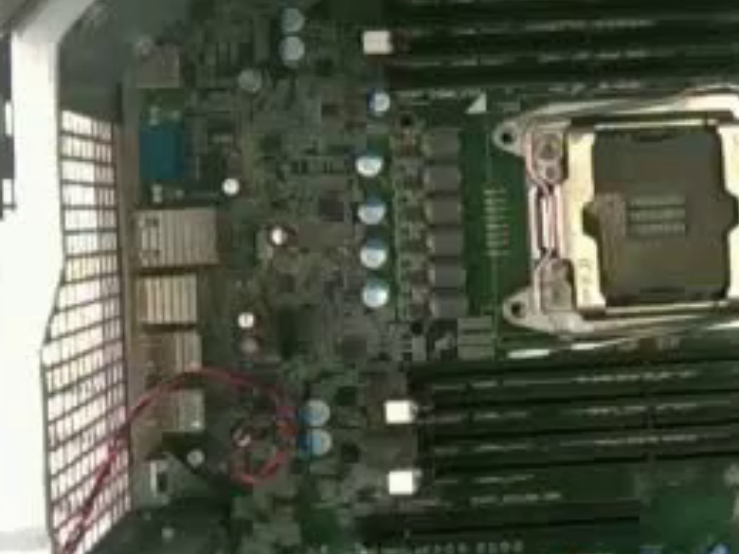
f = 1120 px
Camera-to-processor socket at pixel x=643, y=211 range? 354 mm.
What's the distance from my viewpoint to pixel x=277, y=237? 353 mm.
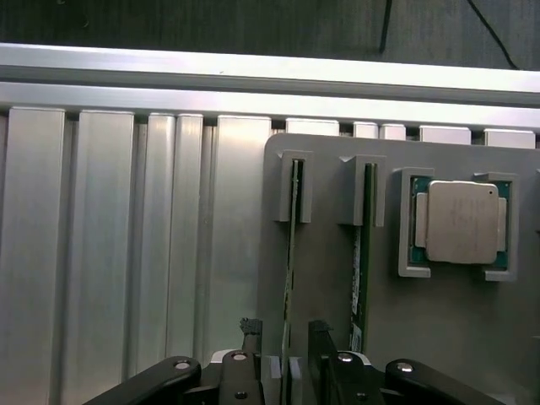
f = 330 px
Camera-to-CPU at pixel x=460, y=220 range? 173 mm.
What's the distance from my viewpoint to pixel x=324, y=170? 186 mm.
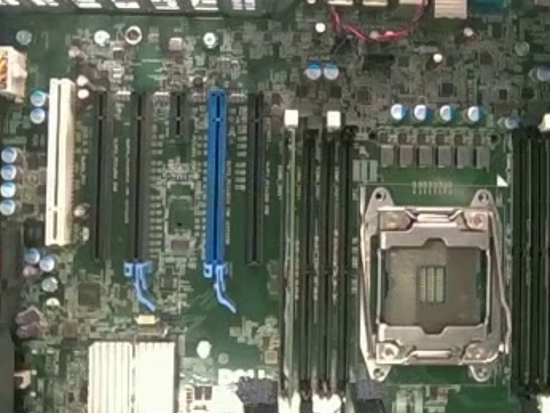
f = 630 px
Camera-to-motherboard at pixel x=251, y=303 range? 339 mm.
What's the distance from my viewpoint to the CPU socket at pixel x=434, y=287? 338 mm.
